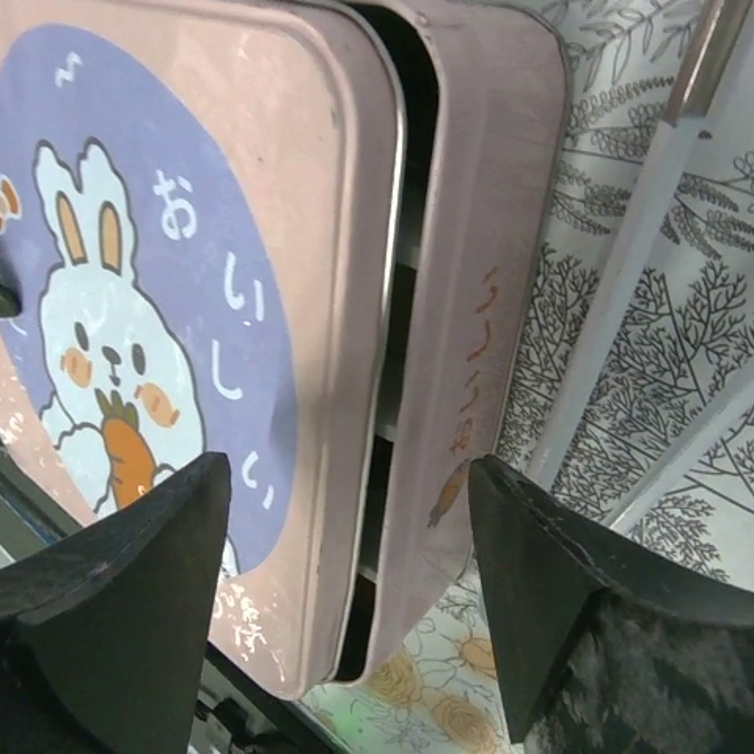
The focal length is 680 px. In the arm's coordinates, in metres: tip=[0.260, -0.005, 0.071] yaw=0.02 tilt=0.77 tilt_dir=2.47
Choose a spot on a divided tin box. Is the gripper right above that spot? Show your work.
Divided tin box: pixel (222, 153)
Going straight down, the gripper lands at: (351, 465)
Offset right in the picture ~ -0.030 m
Offset up in the picture ~ 0.065 m
Picture right, in the arm's axes = (cos(yaw), sin(yaw)) = (cos(0.02), sin(0.02)) = (1.000, 0.020)
Picture up, in the arm's axes = (-sin(yaw), cos(yaw)) = (-0.020, 1.000)
Move = offset right * picture right + offset up * picture up = -0.030 * (1.000, 0.020) + 0.065 * (-0.020, 1.000) = (-0.031, 0.064) m
Target = tip + move = (0.260, -0.005) + (-0.031, 0.064) = (0.229, 0.059) m
Length of the move = sqrt((-0.031)**2 + 0.064**2) = 0.071 m
Lined up (within 0.02 m)? 0.071 >= 0.02, so no
